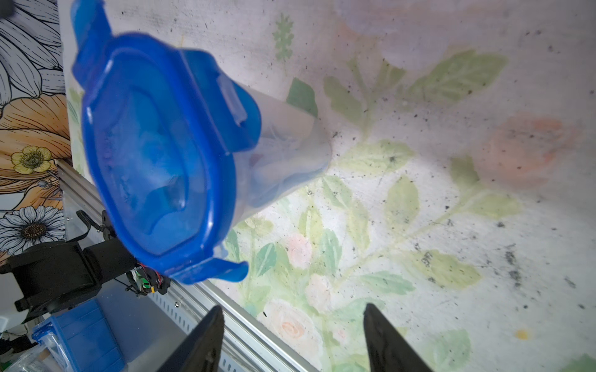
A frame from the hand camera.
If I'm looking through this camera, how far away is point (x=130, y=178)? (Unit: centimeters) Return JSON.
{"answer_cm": 9.8}
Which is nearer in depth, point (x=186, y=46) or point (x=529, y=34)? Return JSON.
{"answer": "point (x=529, y=34)"}
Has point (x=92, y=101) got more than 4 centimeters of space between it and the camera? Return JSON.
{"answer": true}
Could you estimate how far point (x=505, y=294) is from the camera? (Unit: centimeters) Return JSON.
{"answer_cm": 16.2}
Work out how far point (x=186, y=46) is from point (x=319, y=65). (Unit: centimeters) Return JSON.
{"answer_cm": 17.2}
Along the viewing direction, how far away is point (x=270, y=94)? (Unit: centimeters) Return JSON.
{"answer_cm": 21.3}
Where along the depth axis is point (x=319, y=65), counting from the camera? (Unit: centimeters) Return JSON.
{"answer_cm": 18.6}
